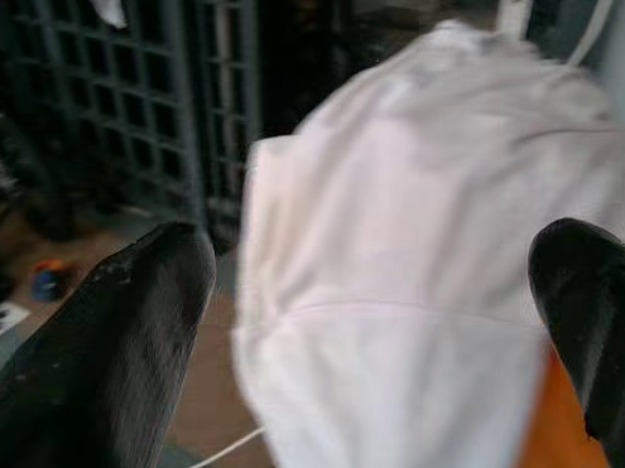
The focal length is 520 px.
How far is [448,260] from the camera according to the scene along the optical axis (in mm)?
269

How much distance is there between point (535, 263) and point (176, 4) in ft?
3.638

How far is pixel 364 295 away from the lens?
0.957 feet

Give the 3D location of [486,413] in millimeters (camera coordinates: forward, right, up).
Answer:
(258, 90, -92)

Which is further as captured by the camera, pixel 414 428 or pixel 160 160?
pixel 160 160

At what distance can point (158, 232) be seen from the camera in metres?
0.091

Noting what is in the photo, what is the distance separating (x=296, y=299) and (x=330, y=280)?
1.17 inches

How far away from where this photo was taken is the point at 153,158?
1.304m

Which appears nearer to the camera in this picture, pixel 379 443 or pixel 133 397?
pixel 133 397

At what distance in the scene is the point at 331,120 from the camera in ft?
1.087

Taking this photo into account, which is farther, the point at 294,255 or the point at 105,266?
the point at 294,255

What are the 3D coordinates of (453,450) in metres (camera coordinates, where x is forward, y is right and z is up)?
(0.259, 0.073, -0.112)

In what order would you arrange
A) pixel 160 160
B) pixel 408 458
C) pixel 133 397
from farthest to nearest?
pixel 160 160
pixel 408 458
pixel 133 397

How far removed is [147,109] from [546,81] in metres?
1.070

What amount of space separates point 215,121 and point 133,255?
114.6cm

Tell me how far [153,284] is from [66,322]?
0.013 metres

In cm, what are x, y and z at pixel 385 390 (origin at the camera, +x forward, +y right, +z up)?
(27.2, 4.0, -8.4)

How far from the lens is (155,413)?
0.256ft

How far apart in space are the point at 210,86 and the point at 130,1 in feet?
0.807

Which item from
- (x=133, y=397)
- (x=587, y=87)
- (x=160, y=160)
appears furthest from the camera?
(x=160, y=160)

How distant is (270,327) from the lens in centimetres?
34.1

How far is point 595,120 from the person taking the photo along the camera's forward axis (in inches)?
12.95

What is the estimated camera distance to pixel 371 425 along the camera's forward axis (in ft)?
0.898
